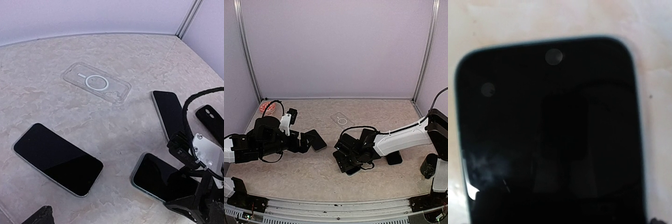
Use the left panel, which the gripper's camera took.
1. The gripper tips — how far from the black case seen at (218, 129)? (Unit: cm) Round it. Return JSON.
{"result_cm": 42}
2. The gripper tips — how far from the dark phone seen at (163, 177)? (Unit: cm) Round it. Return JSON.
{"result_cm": 24}
